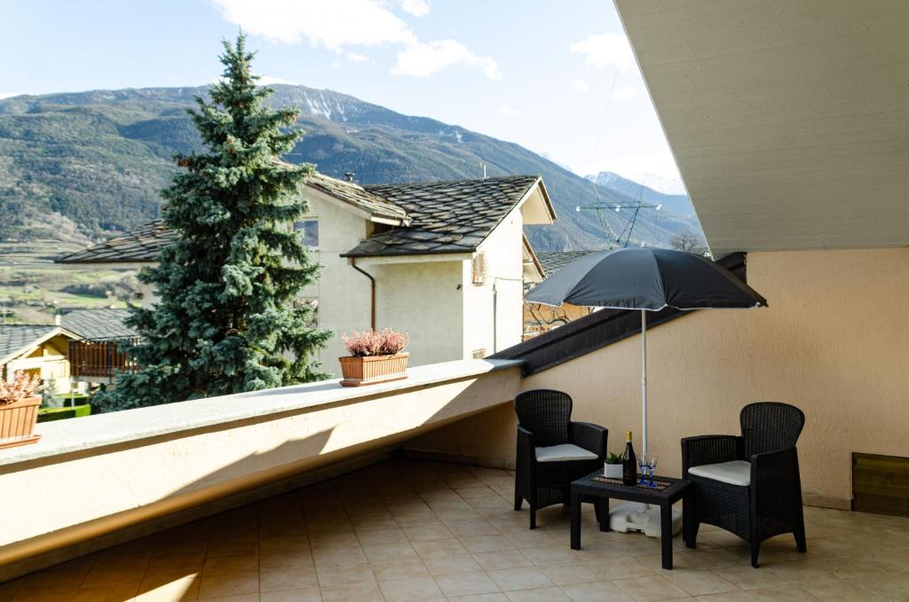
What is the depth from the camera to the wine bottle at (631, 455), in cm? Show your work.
Edges: (629, 430), (630, 486)
Actual size across the line of sight: about 38.5 cm
Apparent size = sqrt((630 - 629)^2 + (486 - 430)^2) = 56 px
Focal length: about 680 px
Depth = focal length * actual size / apparent size = 680 * 38.5 / 56 = 467.5 cm
